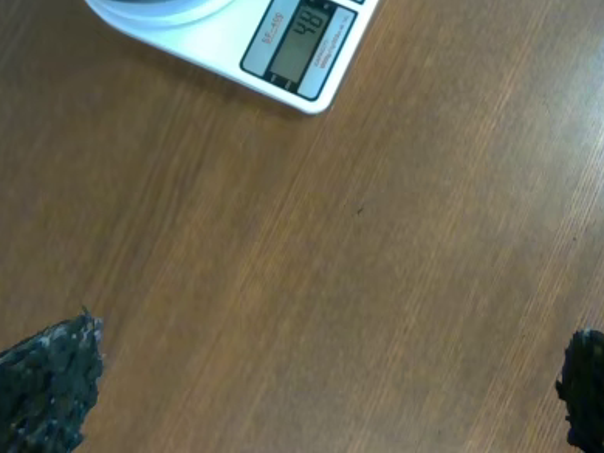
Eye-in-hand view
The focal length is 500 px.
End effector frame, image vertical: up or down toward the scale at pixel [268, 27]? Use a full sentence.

To be aimed dead at the scale, I should move in my camera view up.

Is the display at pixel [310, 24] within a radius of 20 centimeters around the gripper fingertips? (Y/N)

N

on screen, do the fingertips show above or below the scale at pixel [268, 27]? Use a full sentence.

The fingertips appear below the scale at pixel [268, 27] in the photo.

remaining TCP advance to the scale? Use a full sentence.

The remaining forward travel before the fingers are even with the scale is 26.9 centimeters.

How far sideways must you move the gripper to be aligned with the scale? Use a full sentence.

To be in line with the scale, the fingertips should slide 4.7 centimeters left.

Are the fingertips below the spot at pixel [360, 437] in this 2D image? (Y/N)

N.

